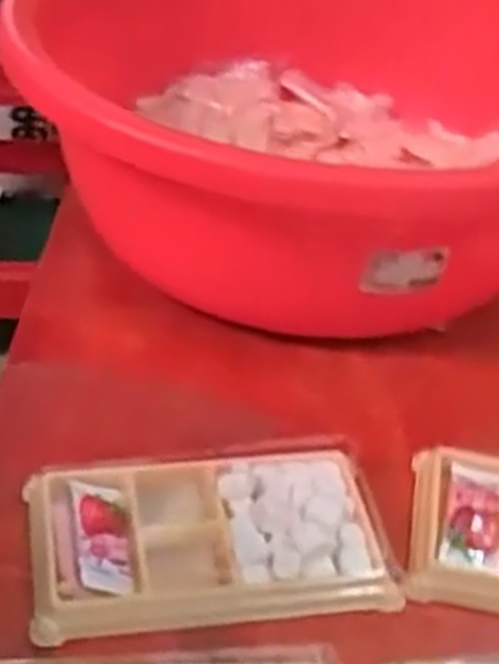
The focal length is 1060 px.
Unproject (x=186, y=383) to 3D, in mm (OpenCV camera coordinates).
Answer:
(-30, 25, 504)

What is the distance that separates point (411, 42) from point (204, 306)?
0.240m

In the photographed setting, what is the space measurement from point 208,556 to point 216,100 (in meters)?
0.336

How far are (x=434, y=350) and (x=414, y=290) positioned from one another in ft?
0.175

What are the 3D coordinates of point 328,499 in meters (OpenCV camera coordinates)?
(0.032, 0.068, 0.428)

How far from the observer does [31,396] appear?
49.0 centimetres

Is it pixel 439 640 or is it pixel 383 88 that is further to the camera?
pixel 383 88

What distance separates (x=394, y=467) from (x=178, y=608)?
0.425ft

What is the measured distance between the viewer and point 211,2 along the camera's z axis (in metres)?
0.666

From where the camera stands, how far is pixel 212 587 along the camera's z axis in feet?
1.286

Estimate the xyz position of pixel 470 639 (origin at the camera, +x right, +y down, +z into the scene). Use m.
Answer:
(0.082, 0.115, 0.390)

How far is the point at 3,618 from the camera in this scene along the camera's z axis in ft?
1.273

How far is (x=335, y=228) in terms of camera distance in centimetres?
42.8

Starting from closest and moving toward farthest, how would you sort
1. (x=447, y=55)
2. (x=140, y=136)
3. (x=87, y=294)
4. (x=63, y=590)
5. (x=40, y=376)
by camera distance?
(x=63, y=590) < (x=140, y=136) < (x=40, y=376) < (x=87, y=294) < (x=447, y=55)

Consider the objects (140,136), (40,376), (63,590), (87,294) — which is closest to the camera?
(63,590)

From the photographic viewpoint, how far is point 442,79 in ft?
2.150

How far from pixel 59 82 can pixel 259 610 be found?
0.772 ft

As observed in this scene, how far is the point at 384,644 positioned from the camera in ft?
1.281

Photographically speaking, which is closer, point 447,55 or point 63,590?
point 63,590

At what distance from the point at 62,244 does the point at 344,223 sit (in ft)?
0.650

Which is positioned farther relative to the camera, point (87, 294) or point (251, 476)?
point (87, 294)

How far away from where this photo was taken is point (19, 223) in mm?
1801

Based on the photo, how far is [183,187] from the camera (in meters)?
0.434
